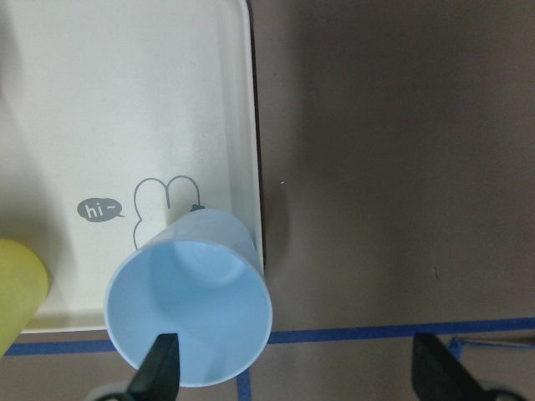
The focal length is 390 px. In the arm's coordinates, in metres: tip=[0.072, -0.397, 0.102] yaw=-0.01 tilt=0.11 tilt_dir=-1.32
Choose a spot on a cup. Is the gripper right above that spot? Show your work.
Cup: pixel (194, 284)
Where the gripper would land: (284, 253)
Error right in the image ≈ -0.060 m
Error up in the image ≈ -0.017 m
Image right, in the arm's axes = (cos(yaw), sin(yaw)) = (cos(-0.01), sin(-0.01)) = (1.000, -0.010)
Image up, in the arm's axes = (-sin(yaw), cos(yaw)) = (0.010, 1.000)
Move = error right * image right + error up * image up = -0.060 * (1.000, -0.010) + (-0.017) * (0.010, 1.000) = (-0.060, -0.016) m
Goal = tip + move = (0.072, -0.397) + (-0.060, -0.016) = (0.012, -0.413) m
Length of the move = sqrt((-0.060)^2 + (-0.016)^2) = 0.062 m
Lined up (within 0.02 m)? 0.062 >= 0.02, so no
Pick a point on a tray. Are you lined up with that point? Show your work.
Tray: pixel (127, 98)
Where the gripper would land: (284, 253)
Error right in the image ≈ -0.093 m
Error up in the image ≈ 0.103 m
Image right, in the arm's axes = (cos(yaw), sin(yaw)) = (cos(-0.01), sin(-0.01)) = (1.000, -0.010)
Image up, in the arm's axes = (-sin(yaw), cos(yaw)) = (0.010, 1.000)
Move = error right * image right + error up * image up = -0.093 * (1.000, -0.010) + 0.103 * (0.010, 1.000) = (-0.092, 0.104) m
Goal = tip + move = (0.072, -0.397) + (-0.092, 0.104) = (-0.020, -0.293) m
Length of the move = sqrt((-0.092)^2 + 0.104^2) = 0.139 m
Lined up (within 0.02 m)? 0.139 >= 0.02, so no
